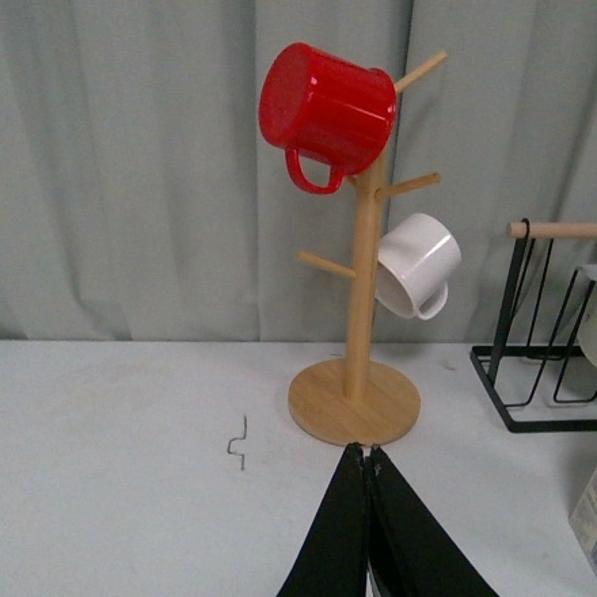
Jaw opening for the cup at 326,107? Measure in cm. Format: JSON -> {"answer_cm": 9.2}
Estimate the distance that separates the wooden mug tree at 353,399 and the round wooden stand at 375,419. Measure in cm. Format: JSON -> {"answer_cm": 3.1}
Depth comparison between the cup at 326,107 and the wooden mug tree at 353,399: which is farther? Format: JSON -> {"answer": "wooden mug tree"}
